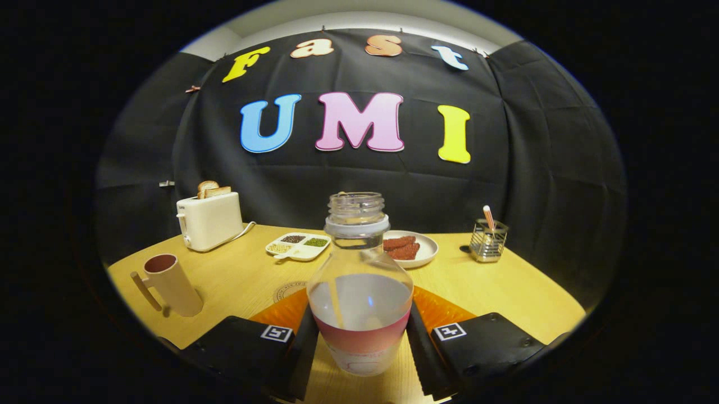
What's the range from the camera to the spot at pixel (353,142)?
Answer: 64.0 cm
What's the range from the camera to the spot at pixel (376,211)?
Answer: 9.1 cm
What's the range from the camera to the spot at pixel (510,202)?
Answer: 64.7 cm
What's the range from the camera to the spot at pixel (331,116)?
Answer: 62.0 cm
